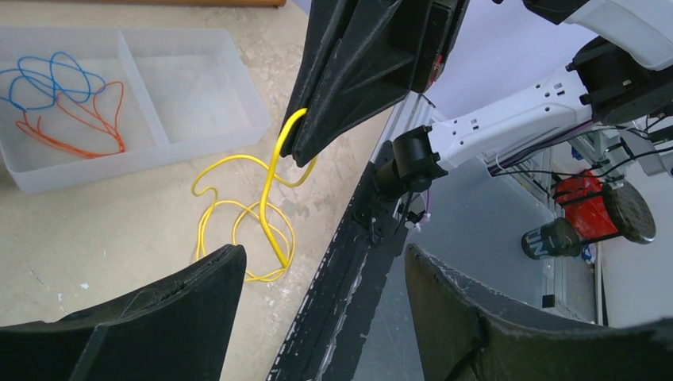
[request] From this photo, how wide is the black cup at <552, 240>?
[A] 7.2 cm [B] 10.6 cm
[reply] A
[request] What distance is the black cup at <552, 240> from the camera at?
[A] 71.9 cm [B] 37.5 cm [C] 19.5 cm
[reply] A
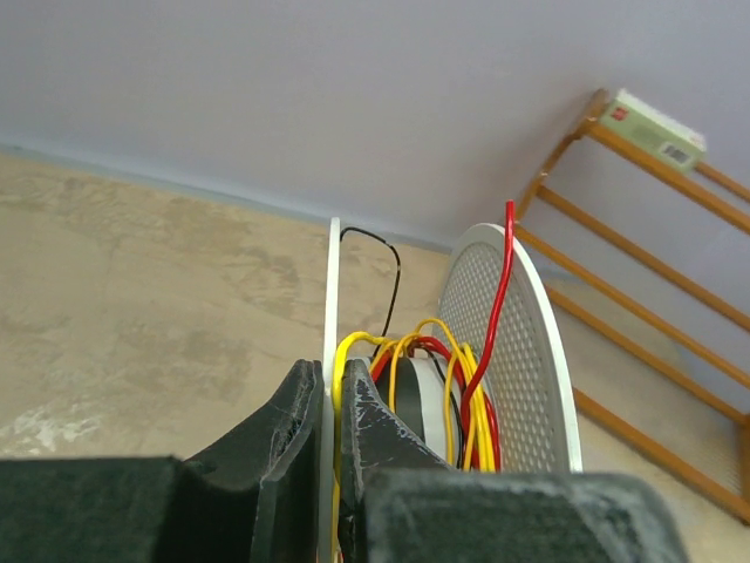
[request] What distance is the small box at <669, 141> from the camera at?
[A] 54.3 cm [B] 26.4 cm [C] 111.7 cm [D] 229.5 cm
[reply] A
